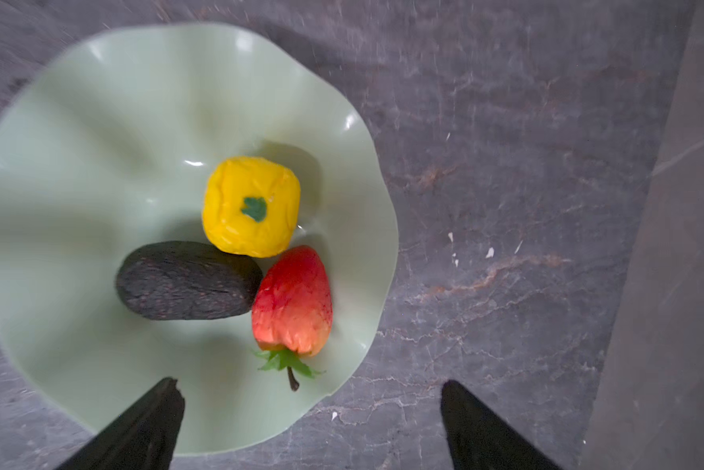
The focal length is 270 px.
(1) With x increasing toward the image's left edge, which of the strawberry at (292,312) or the dark speckled avocado has the larger x?
Solution: The dark speckled avocado.
(2) From the camera's view, a person staring at the dark speckled avocado hears 'look at the strawberry at (292,312)'. Which way do they turn, right or left?
Solution: Right.
(3) Cropping slivers off the image's upper edge, which object is lost sooner, the strawberry at (292,312) or the yellow fruit at (254,190)?
Solution: The yellow fruit.
